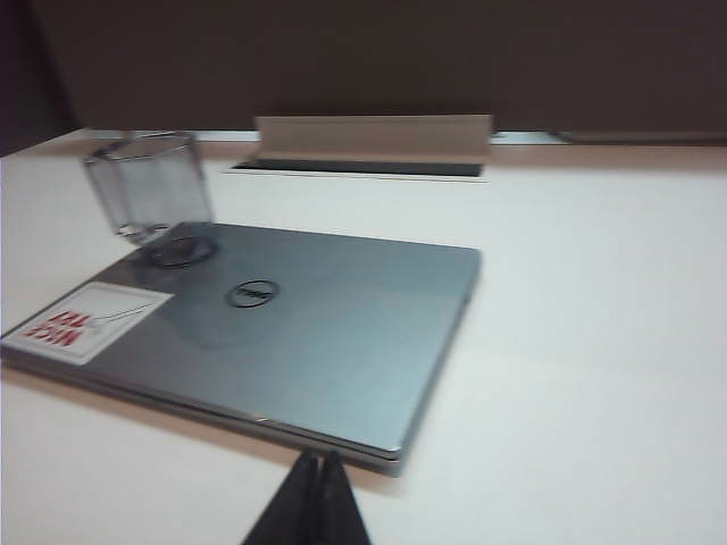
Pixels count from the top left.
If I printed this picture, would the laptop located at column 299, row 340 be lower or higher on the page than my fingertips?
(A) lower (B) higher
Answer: B
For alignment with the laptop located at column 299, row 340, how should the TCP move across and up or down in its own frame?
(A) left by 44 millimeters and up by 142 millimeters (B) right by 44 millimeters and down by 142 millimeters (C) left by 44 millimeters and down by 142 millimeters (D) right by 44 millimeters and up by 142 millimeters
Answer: C
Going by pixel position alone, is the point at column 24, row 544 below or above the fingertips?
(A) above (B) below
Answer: B
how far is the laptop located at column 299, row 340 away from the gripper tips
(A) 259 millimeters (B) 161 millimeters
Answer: A
